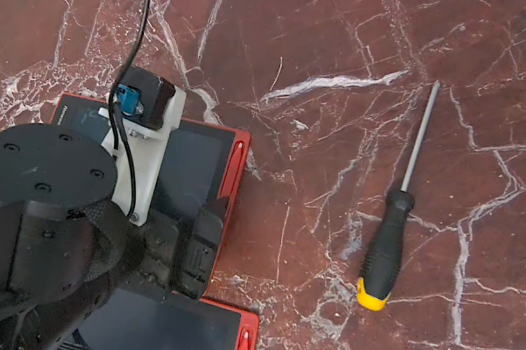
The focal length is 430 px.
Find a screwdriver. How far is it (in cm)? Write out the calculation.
Position in the image: (384, 255)
Edges: (368, 308), (436, 82)
Size in the image = sqrt((436 - 368)**2 + (308 - 82)**2) = 236 px
Real size ~ 18.5 cm
Depth = focal length * real size / size in the image = 430 * 18.5 / 236 = 33.7 cm
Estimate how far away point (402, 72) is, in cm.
38.2
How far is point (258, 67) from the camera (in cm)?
42.4
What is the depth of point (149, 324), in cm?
37.4
